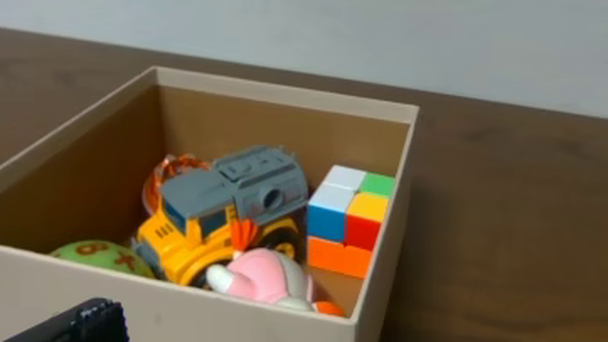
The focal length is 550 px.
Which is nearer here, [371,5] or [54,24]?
[371,5]

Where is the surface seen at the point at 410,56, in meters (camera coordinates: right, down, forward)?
(0.116, -0.124, 0.580)

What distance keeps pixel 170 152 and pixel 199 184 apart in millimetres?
96

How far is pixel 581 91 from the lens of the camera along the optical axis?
538 mm

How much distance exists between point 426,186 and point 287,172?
15.9 cm

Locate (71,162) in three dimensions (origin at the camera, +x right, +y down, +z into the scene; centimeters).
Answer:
(-12.5, -0.5, 31.7)

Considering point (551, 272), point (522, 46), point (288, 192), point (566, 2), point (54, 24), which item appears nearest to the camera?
point (288, 192)

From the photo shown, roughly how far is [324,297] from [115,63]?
466 mm

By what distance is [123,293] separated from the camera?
0.216 meters

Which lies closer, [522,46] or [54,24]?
[522,46]

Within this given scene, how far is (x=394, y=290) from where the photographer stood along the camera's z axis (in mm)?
347

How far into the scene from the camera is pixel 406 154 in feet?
0.994

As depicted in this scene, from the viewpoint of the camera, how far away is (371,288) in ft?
0.736

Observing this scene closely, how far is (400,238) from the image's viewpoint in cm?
34.0

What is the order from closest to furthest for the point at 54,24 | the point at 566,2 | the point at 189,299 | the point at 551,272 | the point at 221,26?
the point at 189,299 → the point at 551,272 → the point at 566,2 → the point at 221,26 → the point at 54,24

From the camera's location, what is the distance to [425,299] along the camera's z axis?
341 millimetres

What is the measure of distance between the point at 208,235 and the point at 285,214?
48 millimetres

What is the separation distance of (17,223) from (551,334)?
0.297 metres

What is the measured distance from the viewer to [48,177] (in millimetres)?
302

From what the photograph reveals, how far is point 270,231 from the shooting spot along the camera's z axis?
0.336 m

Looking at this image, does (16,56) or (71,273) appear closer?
(71,273)

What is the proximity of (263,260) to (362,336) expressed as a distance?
0.093m

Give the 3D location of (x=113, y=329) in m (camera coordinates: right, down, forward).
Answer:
(-0.033, 0.028, 0.103)
